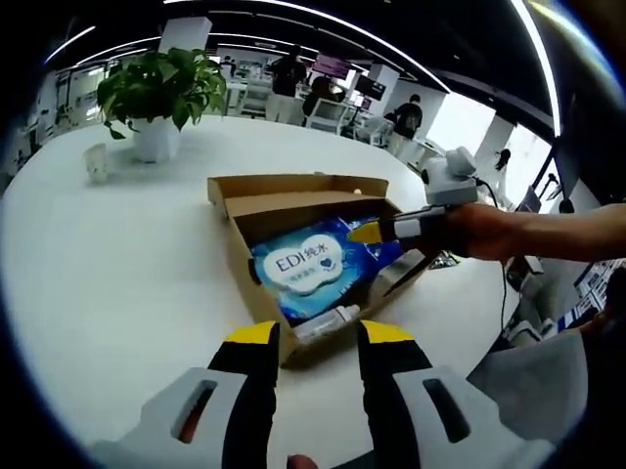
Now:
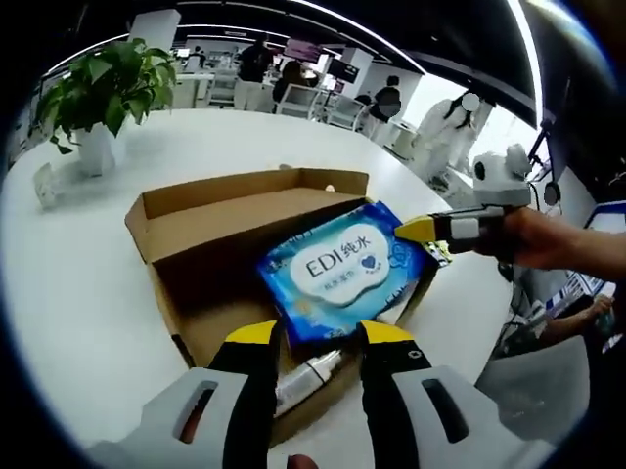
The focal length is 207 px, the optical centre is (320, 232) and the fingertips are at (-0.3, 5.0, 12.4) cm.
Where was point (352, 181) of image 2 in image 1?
[375, 186]
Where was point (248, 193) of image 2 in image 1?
[291, 190]
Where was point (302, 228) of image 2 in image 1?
[333, 216]
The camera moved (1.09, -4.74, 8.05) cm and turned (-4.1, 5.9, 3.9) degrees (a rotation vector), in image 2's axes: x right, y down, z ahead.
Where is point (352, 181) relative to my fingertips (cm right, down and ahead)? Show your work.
In image 1: (375, 186)
Lens distortion: too large to triangulate
Depth ≈ 32.7 cm
Right of the camera ≈ 5.2 cm
Down from the camera ≈ -8.4 cm
Offset = (right, down, depth) - fingertips = (5.2, -8.4, 32.7) - (-0.3, 5.0, 12.4) = (5.5, -13.4, 20.3) cm
Between the fingers? no
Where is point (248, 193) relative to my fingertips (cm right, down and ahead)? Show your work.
In image 1: (291, 190)
Lens distortion: too large to triangulate
Depth ≈ 33.3 cm
Right of the camera ≈ -12.3 cm
Down from the camera ≈ -6.6 cm
Offset = (right, down, depth) - fingertips = (-12.3, -6.6, 33.3) - (-0.3, 5.0, 12.4) = (-12.0, -11.6, 20.9) cm
Between the fingers? no
